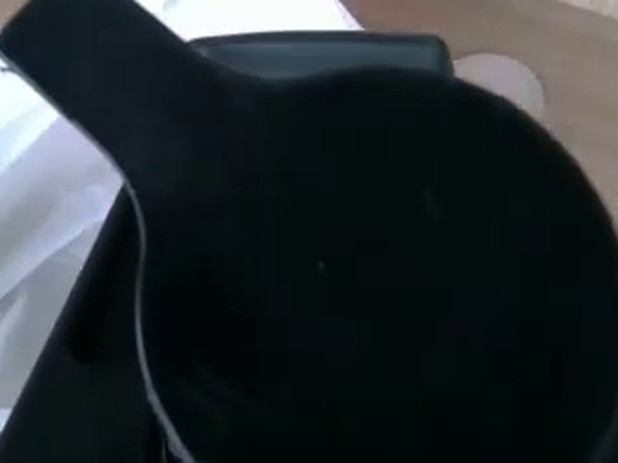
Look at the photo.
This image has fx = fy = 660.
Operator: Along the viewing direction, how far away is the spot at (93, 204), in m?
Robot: 0.363 m
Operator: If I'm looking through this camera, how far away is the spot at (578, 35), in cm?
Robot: 41.0 cm
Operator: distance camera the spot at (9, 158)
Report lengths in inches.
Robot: 13.4 in
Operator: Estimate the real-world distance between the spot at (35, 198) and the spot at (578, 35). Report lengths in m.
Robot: 0.334 m
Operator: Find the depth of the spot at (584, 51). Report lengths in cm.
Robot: 40.7 cm
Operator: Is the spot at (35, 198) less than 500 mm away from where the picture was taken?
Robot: yes
